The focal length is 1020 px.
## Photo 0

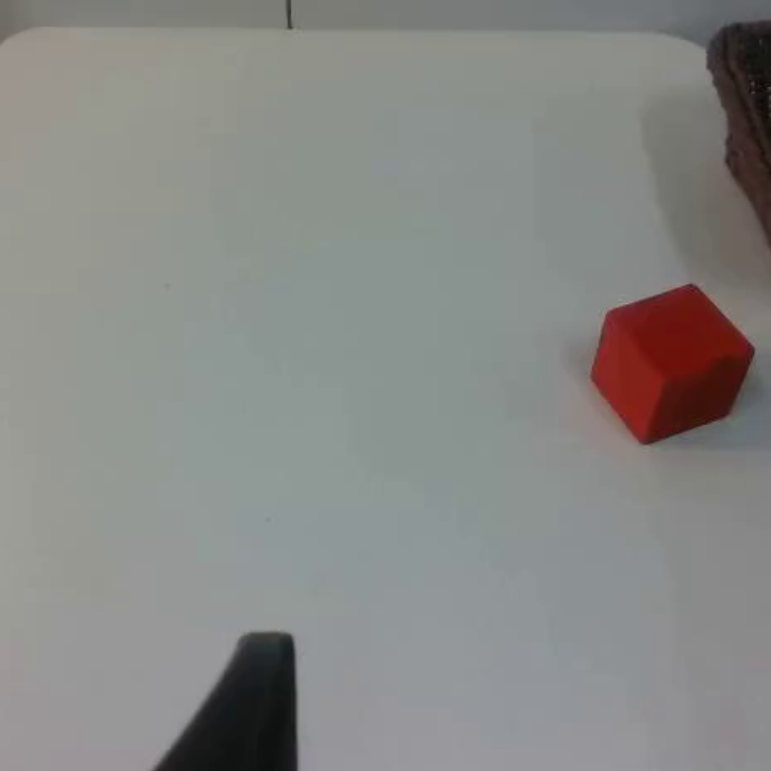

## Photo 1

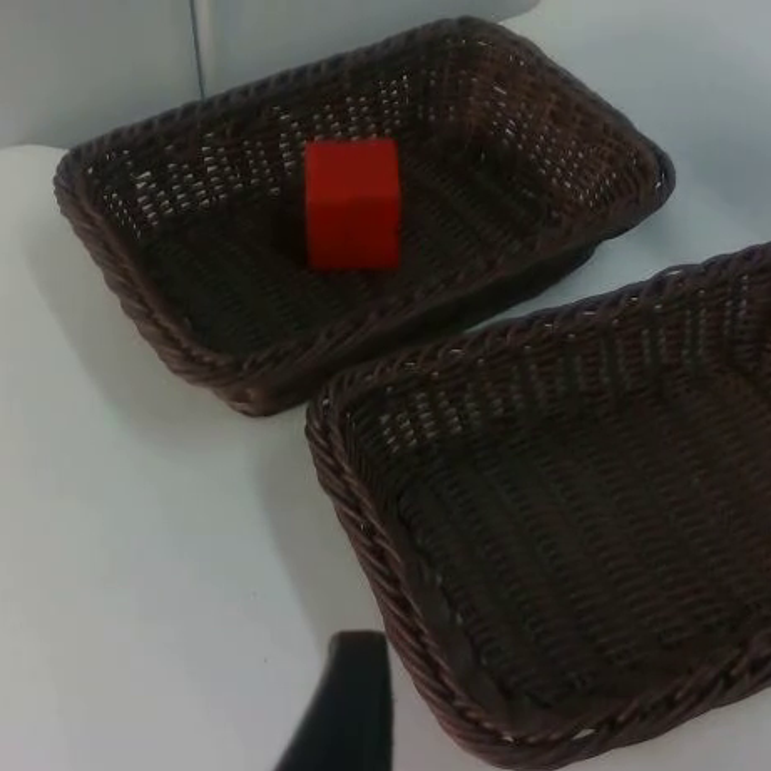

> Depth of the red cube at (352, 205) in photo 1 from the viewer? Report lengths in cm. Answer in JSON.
{"answer_cm": 52.5}
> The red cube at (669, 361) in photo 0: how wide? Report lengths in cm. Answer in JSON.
{"answer_cm": 7.3}
